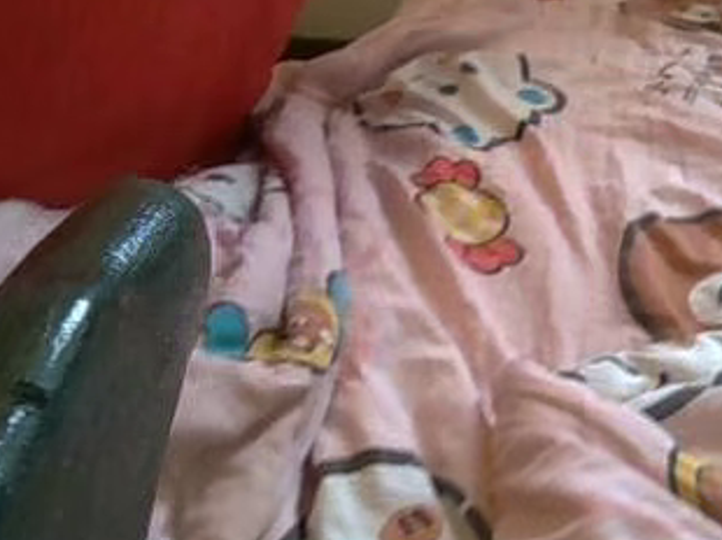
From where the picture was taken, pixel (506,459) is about 0.46 meters away.
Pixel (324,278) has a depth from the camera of 0.56 meters.
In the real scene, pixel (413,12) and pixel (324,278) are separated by 0.54 meters, point to point.
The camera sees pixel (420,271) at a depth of 0.63 meters.
